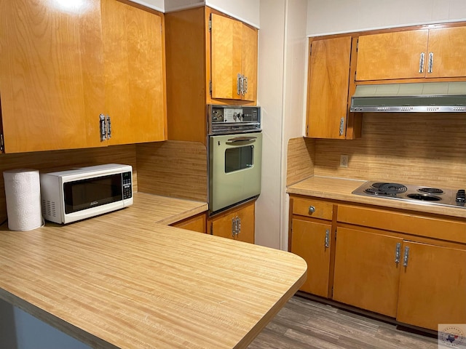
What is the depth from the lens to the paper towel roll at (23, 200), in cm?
171.1
